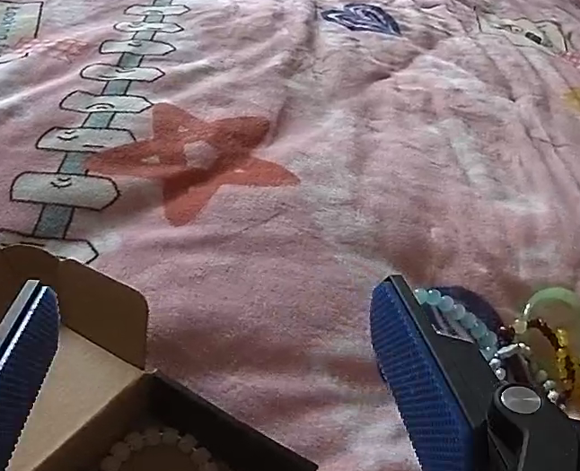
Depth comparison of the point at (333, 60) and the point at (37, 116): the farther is the point at (333, 60).
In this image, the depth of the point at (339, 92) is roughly 59.2 cm.
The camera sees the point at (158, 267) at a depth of 36.3 cm.
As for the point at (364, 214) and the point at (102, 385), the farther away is the point at (364, 214).
